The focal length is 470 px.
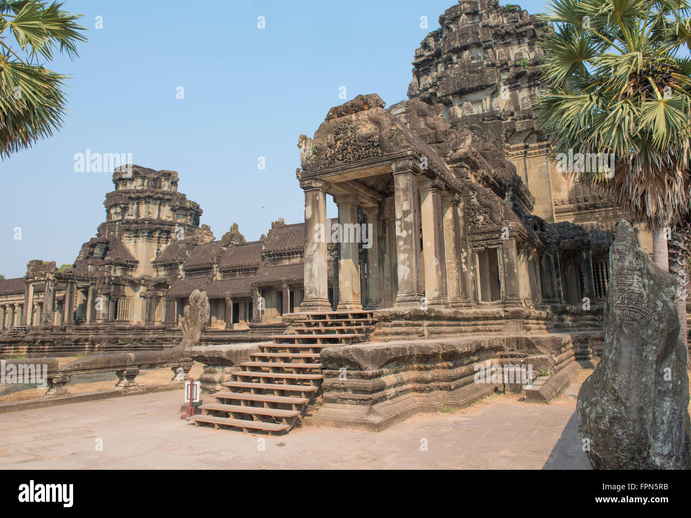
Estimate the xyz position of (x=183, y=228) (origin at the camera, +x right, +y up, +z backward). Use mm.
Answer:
(-16232, 3099, -47081)

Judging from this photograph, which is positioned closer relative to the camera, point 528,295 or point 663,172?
point 663,172

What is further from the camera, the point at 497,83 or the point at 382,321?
the point at 497,83

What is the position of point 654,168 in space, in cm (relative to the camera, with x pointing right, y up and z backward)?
(666, 196, -1014)

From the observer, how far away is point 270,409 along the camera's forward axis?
708 centimetres

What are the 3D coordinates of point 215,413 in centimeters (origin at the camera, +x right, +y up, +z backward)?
(-210, -251, -759)

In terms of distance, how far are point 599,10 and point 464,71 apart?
48.9 feet

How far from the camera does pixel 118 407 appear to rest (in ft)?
30.9

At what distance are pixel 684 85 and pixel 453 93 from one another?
15048mm

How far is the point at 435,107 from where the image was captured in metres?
14.6

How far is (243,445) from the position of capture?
5881 mm

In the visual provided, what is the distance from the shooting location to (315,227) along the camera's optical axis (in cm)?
1125

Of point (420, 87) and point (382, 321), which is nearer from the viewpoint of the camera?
point (382, 321)

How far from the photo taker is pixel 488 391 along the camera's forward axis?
9850 millimetres

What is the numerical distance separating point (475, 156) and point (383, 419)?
989cm

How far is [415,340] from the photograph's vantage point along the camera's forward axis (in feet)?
30.0

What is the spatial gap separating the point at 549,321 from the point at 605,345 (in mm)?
12557

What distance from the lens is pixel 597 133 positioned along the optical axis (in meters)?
10.1

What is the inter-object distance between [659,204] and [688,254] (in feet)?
7.32

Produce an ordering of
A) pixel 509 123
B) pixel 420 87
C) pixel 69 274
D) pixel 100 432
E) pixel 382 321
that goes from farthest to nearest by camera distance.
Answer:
pixel 69 274
pixel 420 87
pixel 509 123
pixel 382 321
pixel 100 432

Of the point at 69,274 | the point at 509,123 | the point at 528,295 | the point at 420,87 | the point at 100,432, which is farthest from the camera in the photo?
the point at 69,274

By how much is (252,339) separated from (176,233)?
68.0 ft
